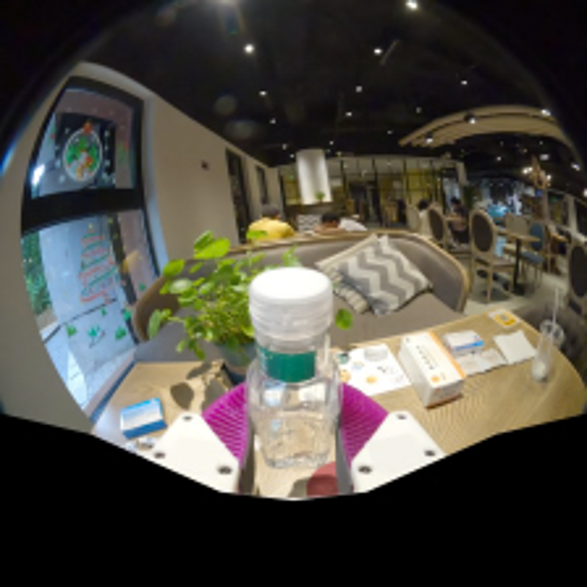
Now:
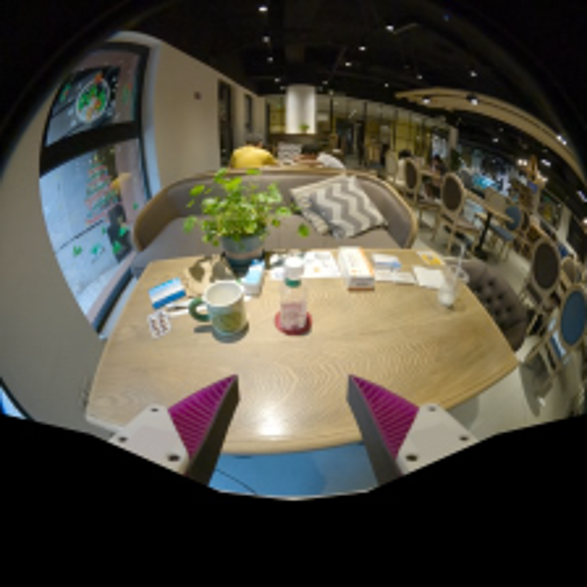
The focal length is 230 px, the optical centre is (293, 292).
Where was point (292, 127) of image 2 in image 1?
[307, 196]
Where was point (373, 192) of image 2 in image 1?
[410, 251]
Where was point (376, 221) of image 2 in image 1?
[420, 285]
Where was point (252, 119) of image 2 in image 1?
[267, 192]
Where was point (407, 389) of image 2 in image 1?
out of view
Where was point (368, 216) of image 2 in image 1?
[411, 280]
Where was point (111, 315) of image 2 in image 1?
hidden
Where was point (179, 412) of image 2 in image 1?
on the gripper
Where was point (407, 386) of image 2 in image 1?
out of view
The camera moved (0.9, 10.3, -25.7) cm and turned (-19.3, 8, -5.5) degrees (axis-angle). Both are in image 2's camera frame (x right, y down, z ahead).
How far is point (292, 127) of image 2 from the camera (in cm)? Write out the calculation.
Match in image 1: (307, 196)
Lens distortion: too large to triangulate
Depth ≈ 420.9 cm
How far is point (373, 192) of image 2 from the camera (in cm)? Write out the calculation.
Match in image 1: (410, 251)
Lens distortion: too large to triangulate
Depth ≈ 144.6 cm
